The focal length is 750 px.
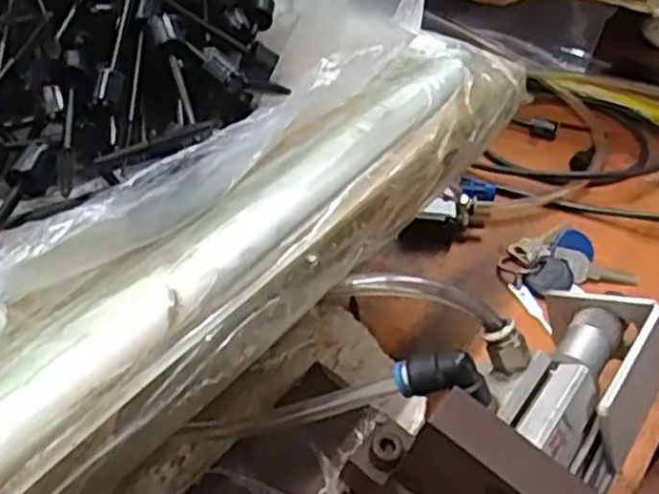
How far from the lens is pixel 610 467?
0.969ft

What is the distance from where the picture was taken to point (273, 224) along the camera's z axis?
0.888 ft

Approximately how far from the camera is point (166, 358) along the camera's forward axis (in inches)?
8.99

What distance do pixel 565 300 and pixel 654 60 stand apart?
1.627 ft

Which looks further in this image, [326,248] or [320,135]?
[320,135]

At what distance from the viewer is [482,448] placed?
24.7cm

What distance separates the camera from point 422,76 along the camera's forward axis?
0.359m

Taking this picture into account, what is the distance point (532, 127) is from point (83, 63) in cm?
41.5

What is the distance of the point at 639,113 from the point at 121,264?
52.8 centimetres

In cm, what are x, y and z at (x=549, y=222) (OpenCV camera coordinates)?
(15.4, -1.7, 52.1)

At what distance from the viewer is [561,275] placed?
463 mm

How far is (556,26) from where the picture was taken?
68.3 cm

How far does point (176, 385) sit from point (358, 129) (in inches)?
5.52

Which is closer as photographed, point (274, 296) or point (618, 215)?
point (274, 296)

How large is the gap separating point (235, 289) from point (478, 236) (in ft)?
0.969

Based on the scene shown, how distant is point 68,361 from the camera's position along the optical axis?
214 millimetres

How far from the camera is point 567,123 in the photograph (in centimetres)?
65.0

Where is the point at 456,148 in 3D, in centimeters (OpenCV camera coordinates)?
(5.8, -4.5, 34.2)

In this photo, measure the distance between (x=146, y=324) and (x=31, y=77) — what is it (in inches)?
5.54

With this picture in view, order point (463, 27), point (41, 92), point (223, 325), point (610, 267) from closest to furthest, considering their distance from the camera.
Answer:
point (223, 325) → point (41, 92) → point (610, 267) → point (463, 27)

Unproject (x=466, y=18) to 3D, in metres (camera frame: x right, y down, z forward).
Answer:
(0.131, -0.218, 0.713)

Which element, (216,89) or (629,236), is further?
(629,236)

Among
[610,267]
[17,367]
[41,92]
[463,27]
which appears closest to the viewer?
[17,367]
